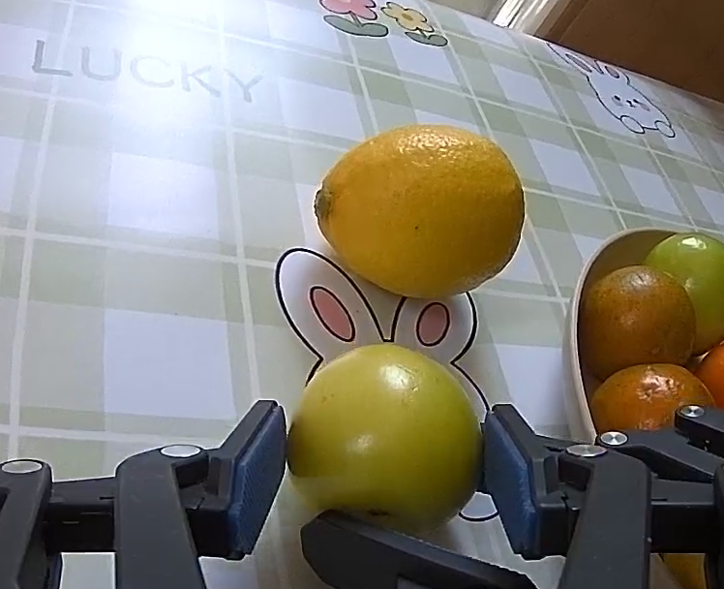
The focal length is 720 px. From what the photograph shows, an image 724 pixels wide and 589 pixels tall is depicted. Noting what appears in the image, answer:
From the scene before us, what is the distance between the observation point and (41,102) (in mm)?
219

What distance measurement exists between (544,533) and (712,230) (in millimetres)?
324

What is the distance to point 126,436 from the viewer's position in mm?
169

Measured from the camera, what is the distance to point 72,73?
9.18 inches

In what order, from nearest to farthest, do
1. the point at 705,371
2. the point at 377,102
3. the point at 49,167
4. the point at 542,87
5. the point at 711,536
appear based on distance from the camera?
the point at 711,536, the point at 49,167, the point at 705,371, the point at 377,102, the point at 542,87

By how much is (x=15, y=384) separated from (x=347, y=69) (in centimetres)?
20.5

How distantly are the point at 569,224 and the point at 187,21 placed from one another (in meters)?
0.186

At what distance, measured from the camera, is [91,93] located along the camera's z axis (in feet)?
0.759

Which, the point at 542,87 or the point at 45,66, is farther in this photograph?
the point at 542,87

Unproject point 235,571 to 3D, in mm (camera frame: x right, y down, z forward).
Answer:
(-30, 65, 160)

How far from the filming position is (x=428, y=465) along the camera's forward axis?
0.140 m

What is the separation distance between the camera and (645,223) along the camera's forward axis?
341mm

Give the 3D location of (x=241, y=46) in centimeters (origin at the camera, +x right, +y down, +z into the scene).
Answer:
(-5.0, -10.2, 28.5)

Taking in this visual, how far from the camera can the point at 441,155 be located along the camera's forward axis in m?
0.203

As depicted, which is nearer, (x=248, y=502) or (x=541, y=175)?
(x=248, y=502)

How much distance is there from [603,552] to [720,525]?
0.076 ft

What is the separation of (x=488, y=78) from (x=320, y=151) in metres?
0.138

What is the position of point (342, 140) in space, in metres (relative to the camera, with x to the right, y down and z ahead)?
(-0.008, -0.059, 0.275)

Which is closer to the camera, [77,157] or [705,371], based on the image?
[77,157]

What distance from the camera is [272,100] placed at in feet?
0.892

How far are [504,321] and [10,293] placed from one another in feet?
0.536

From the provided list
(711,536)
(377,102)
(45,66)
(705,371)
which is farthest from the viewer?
(377,102)

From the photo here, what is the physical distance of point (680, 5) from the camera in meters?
0.566
